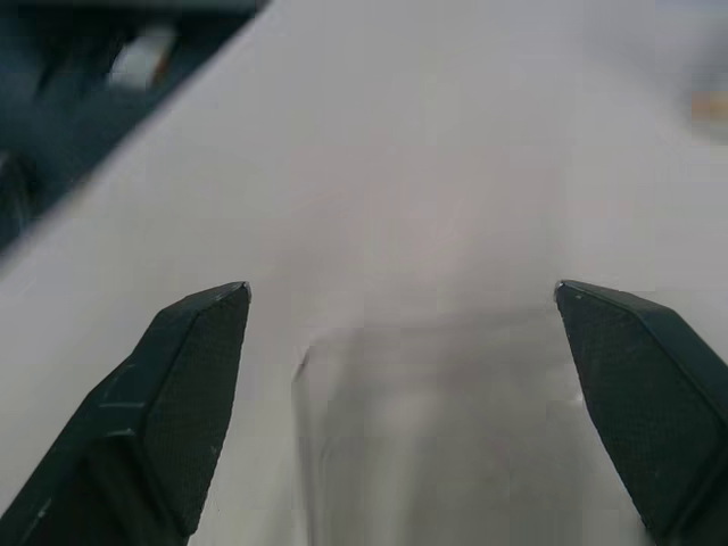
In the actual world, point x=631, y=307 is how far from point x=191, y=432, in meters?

0.075

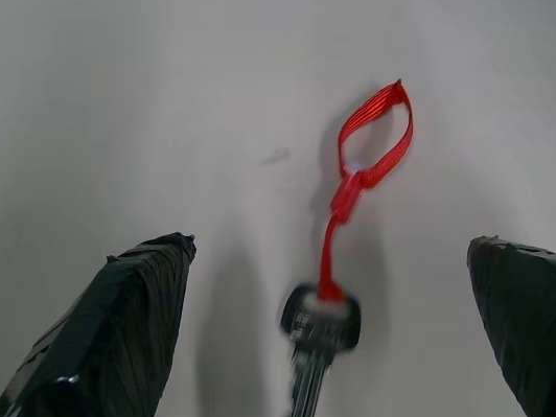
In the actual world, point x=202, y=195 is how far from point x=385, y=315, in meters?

0.077

